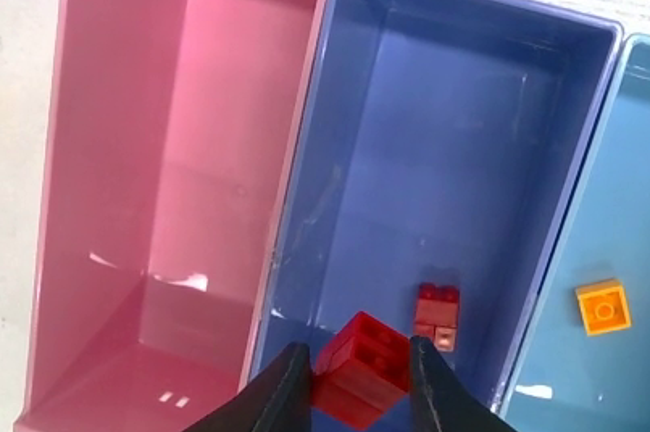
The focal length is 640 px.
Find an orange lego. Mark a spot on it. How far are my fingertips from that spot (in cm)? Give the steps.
Where the fingertips would meet: pixel (361, 353), depth ≈ 14.9 cm
Orange lego: pixel (604, 308), depth ≈ 23.1 cm
Forward = object depth − fingertip depth = 23.1 − 14.9 = 8.2 cm
Right of the fingertips ≈ 8.5 cm
Down from the fingertips ≈ -0.5 cm
Total distance = √(forward² + right² + down²) = √(8.2² + 8.5² + (-0.5)²) = 11.8 cm
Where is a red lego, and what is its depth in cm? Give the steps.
Location: (362, 368)
Edges: (336, 418), (389, 330)
Size in pixels = √((389 − 336)² + (418 − 330)²) = 103 px
Real size ≈ 2.4 cm
Depth = focal length × real size / size in pixels = 640 × 2.4 / 103 = 14.9 cm
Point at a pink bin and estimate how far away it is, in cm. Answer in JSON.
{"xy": [171, 89], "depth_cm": 24.3}
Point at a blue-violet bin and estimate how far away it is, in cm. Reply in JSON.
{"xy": [460, 121], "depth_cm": 23.0}
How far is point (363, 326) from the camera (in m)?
0.150
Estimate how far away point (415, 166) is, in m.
0.237
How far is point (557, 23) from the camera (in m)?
0.162
